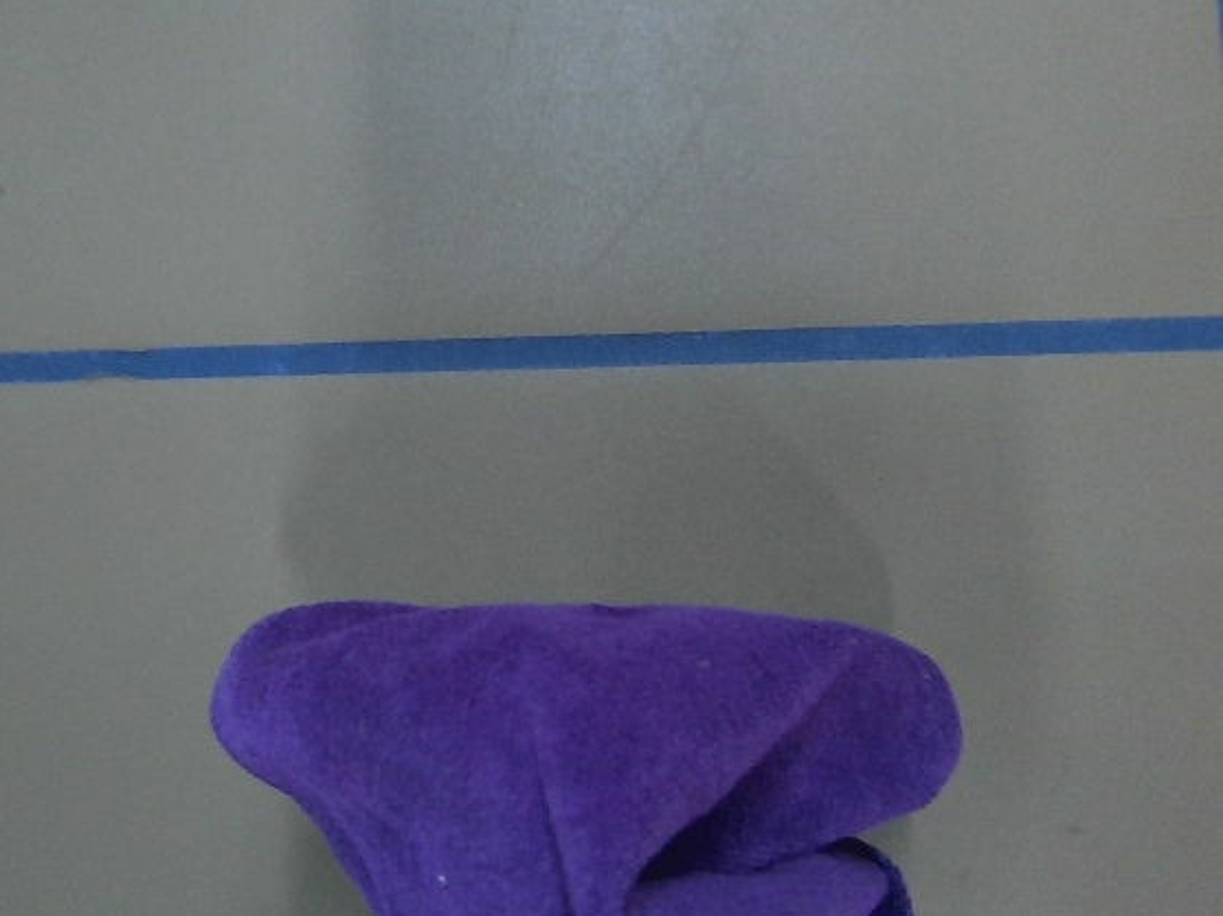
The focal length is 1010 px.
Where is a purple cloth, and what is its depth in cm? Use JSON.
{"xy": [400, 708], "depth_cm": 20.5}
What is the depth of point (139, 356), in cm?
31.8
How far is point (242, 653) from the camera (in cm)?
24.8
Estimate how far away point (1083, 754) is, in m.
0.286
